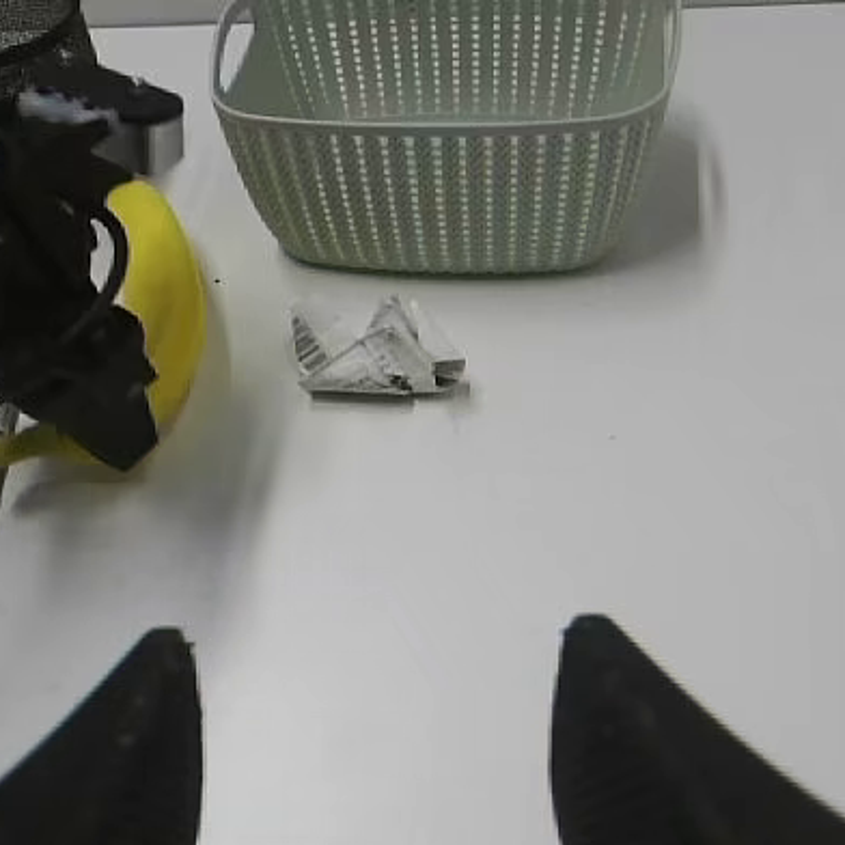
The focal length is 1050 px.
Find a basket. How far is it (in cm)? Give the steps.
Location: (410, 134)
Endpoints: (227, 136), (654, 136)
Apparent span = 654 - 227 = 427 px
Physical span ≈ 18.4 cm
Depth = focal length · physical span / apparent span = 1050 · 18.4 / 427 = 45.2 cm
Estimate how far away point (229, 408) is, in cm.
47.2
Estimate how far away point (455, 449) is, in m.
0.445
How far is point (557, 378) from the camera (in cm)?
46.5
